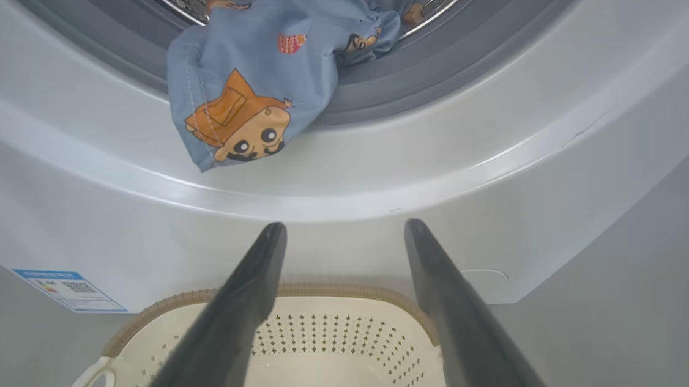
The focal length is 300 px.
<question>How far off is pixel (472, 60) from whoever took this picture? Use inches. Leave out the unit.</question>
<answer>6.4</answer>
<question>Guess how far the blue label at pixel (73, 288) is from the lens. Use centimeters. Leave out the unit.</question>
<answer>31.5</answer>
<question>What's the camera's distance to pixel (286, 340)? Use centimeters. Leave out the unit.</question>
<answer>36.3</answer>
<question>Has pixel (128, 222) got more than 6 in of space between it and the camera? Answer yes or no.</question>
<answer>yes</answer>
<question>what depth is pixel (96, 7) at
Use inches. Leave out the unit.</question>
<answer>5.7</answer>
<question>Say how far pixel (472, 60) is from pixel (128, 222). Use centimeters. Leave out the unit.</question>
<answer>26.7</answer>
